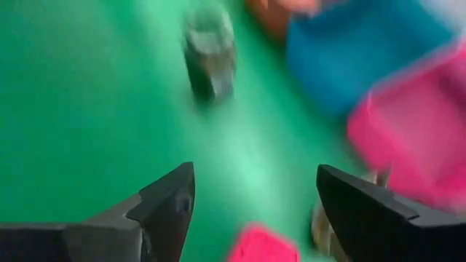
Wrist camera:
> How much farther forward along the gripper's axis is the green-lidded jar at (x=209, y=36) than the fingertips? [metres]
0.127 metres
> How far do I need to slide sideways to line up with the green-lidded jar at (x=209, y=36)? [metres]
left 0.035 metres
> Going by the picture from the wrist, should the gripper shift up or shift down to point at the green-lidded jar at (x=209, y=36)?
up
